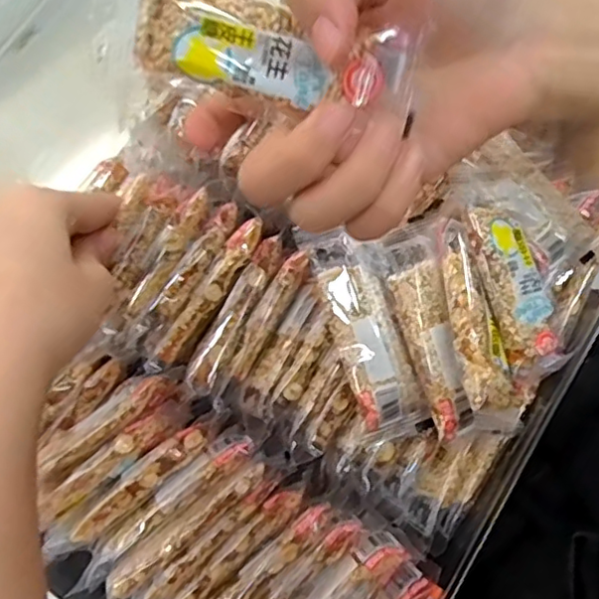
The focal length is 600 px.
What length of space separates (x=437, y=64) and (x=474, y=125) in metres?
0.03

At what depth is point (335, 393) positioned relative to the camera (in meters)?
0.29

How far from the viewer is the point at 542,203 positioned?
11.98 inches

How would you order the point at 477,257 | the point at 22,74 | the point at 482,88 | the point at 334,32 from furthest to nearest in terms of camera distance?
the point at 22,74 > the point at 477,257 > the point at 482,88 > the point at 334,32

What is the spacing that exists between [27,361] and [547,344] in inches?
8.60

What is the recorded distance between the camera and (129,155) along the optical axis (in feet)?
1.19

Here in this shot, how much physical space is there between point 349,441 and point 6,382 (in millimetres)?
163

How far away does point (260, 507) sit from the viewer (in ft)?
0.94

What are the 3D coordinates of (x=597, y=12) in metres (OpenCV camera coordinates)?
(0.105, -0.101, 0.214)

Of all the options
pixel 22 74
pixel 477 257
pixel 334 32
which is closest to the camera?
pixel 334 32

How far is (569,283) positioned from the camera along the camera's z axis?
1.024ft

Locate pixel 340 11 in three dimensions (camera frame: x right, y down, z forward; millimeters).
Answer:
(12, -86, 181)

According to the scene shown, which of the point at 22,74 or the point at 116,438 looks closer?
the point at 116,438

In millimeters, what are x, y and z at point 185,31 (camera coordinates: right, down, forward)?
(-38, -89, 200)

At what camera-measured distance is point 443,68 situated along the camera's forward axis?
0.21m

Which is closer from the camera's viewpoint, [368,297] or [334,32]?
[334,32]

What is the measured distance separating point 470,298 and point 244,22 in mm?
151

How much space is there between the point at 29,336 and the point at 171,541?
129 mm

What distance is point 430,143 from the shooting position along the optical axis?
223 millimetres

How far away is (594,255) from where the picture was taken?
312 mm

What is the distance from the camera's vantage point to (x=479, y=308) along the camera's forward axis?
27.2 centimetres

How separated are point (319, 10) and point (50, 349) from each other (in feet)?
0.45
